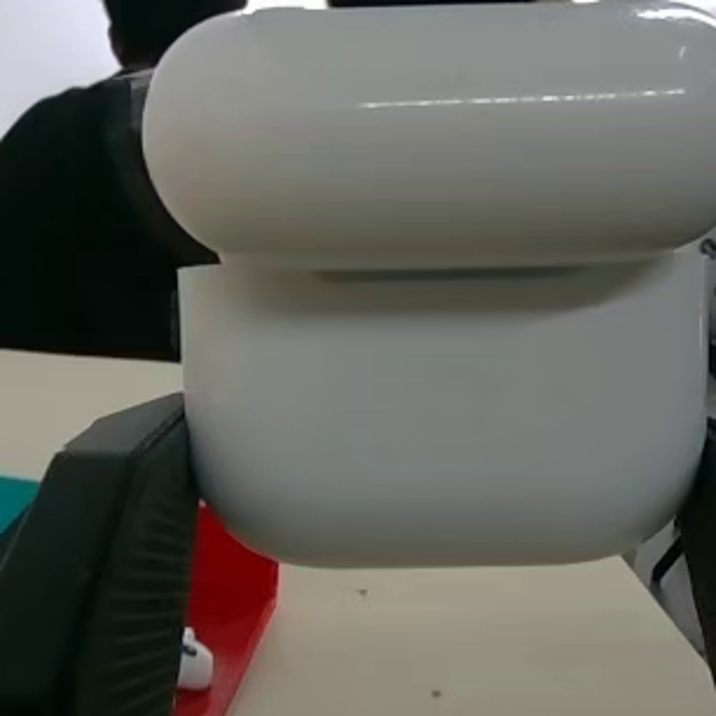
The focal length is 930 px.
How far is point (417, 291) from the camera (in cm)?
8.4
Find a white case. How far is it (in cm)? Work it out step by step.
Pixel: (443, 307)
Edge pixels: (450, 7), (465, 564)
Size in pixels = √((465 - 450)² + (564 - 7)²) = 557 px
Actual size ≈ 5.0 cm
Distance = focal length × actual size / size in pixels = 930 × 5.0 / 557 = 8.3 cm
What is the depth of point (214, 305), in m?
0.087
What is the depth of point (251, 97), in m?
0.074
